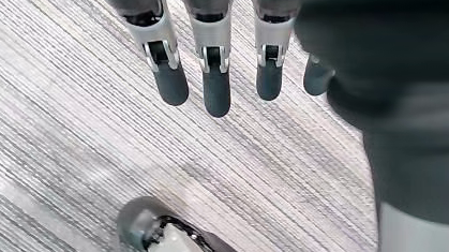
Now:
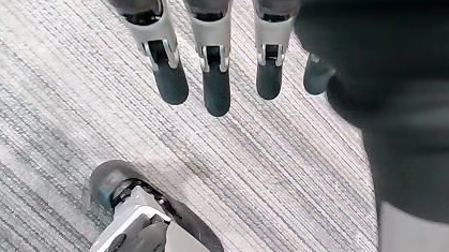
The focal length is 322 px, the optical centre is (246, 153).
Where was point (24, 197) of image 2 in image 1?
[50, 246]
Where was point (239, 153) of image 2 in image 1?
[264, 176]
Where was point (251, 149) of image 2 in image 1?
[275, 170]
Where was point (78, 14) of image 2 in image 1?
[88, 49]
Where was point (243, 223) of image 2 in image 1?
[276, 247]
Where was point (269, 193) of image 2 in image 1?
[298, 213]
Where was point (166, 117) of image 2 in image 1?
[188, 146]
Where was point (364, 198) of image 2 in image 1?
hidden
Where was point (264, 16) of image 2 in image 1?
on the gripper
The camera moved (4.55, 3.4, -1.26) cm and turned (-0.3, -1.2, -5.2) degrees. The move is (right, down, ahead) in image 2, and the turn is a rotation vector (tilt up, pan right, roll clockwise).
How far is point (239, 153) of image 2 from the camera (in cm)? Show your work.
Same point in image 1: (264, 176)
Lens distortion: small
With the camera's turn undone = (264, 176) rotated by (0.3, 1.2, 5.2) degrees = (269, 176)
Disparity in x = 269 - 239 = 30 px
Pixels from centre = 269 - 246 = 23 px
Depth = (focal length * move right - pixels from centre * move ahead) / disparity = (322 * 4.55 - 23 * (-1.26)) / 30 = (1465.1 - (-28.98)) / 30 = 1494.08 / 30 = 49.8 cm
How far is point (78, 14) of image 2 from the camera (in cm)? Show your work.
Same point in image 1: (88, 49)
Lens distortion: small
With the camera's turn undone = (88, 49) rotated by (0.3, 1.2, 5.2) degrees = (106, 35)
Disparity in x = 106 - 78 = 28 px
Pixels from centre = 106 - 246 = -140 px
Depth = (focal length * move right - pixels from centre * move ahead) / disparity = (322 * 4.55 - (-140) * (-1.26)) / 28 = (1465.1 - 176.4) / 28 = 1288.7 / 28 = 46.0 cm
